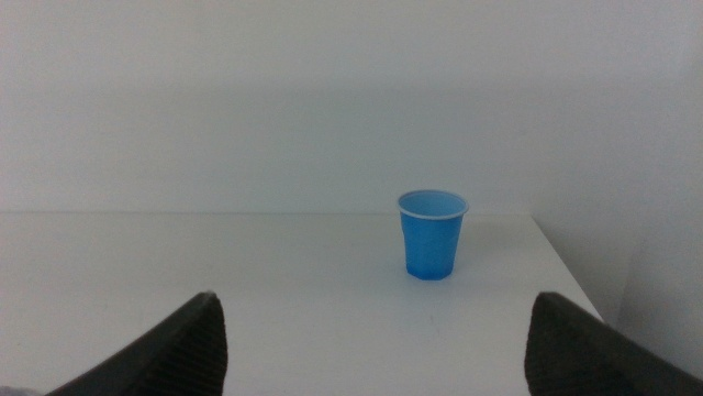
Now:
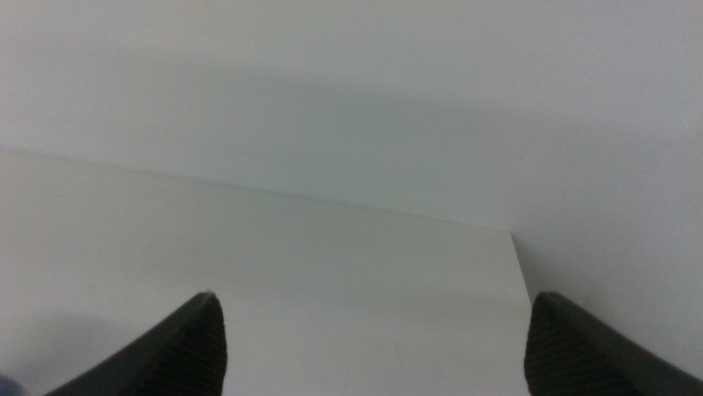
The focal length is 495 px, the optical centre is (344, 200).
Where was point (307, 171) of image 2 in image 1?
[313, 185]
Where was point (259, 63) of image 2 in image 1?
[252, 82]
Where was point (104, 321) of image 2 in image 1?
[118, 334]
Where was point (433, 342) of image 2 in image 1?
[470, 310]
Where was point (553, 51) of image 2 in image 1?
[527, 17]
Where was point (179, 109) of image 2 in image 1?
[181, 143]
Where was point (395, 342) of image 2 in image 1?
[430, 315]
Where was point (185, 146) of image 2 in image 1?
[190, 182]
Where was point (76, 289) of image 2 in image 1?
[88, 313]
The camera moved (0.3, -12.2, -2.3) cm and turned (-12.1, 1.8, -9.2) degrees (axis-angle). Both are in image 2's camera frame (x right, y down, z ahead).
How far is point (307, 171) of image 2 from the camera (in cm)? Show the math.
Same point in image 1: (313, 185)
Lens distortion: small
Without the rotation = (313, 185) rotated by (12.1, -1.8, 9.2) degrees = (308, 72)
Disparity in y = 72 − 171 = -99 px
Pixels from centre = 72 − 200 = -128 px
Depth = (focal length × move down − pixels from centre × move ahead) ÷ disparity = (495 × (-12.2) − (-128) × (-2.3)) ÷ (-99) = (-6039 − 294.4) ÷ (-99) = -6333.4 ÷ (-99) = 64.0 cm
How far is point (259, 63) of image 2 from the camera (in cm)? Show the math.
Same point in image 1: (252, 82)
Lens distortion: small
Without the rotation = (252, 82) rotated by (12.1, -1.8, 9.2) degrees = (258, -53)
Disparity in y = -53 − 63 = -116 px
Pixels from centre = -53 − 200 = -253 px
Depth = (focal length × move down − pixels from centre × move ahead) ÷ disparity = (495 × (-12.2) − (-253) × (-2.3)) ÷ (-116) = (-6039 − 581.9) ÷ (-116) = -6620.9 ÷ (-116) = 57.1 cm
